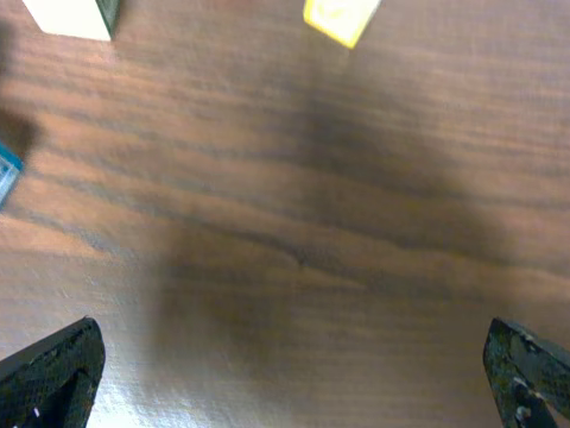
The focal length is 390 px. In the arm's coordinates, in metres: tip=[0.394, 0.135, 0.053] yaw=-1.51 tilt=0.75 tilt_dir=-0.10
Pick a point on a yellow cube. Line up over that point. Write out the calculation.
Yellow cube: at (331, 19)
Spot straight below the gripper: (264, 347)
Offset right in the image ≈ 0.027 m
Offset up in the image ≈ 0.152 m
Image right, in the arm's axes = (cos(yaw), sin(yaw)) = (cos(-1.51), sin(-1.51)) = (0.061, -0.998)
Image up, in the arm's axes = (-sin(yaw), cos(yaw)) = (0.998, 0.061)
Move = offset right · image right + offset up · image up = 0.027 · (0.061, -0.998) + 0.152 · (0.998, 0.061) = (0.153, -0.018) m
Target = tip + move = (0.394, 0.135) + (0.153, -0.018) = (0.547, 0.117) m
Distance to move = √(0.153² + (-0.018)²) = 0.154 m
Lined up before moving (within 0.02 m)? 0.154 ≥ 0.02, so no
